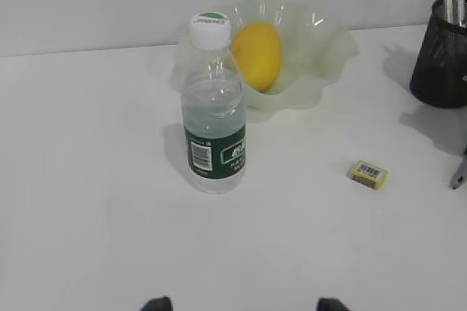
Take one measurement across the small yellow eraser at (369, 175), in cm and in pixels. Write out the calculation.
Real span ≈ 3.5 cm
Endpoints: (352, 168), (384, 181)
Apparent span = √((384 − 352)² + (181 − 168)²) = 35 px
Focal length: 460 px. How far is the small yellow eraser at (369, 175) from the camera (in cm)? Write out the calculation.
Distance from the camera = focal length × real span / apparent span = 460 × 3.5 / 35 = 46.0 cm
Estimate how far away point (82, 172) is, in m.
0.498
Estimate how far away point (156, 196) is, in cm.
47.3
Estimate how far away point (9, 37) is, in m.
0.631
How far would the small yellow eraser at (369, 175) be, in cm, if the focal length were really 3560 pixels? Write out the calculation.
Distance from the camera = focal length × real span / apparent span = 3560 × 3.5 / 35 = 356.0 cm
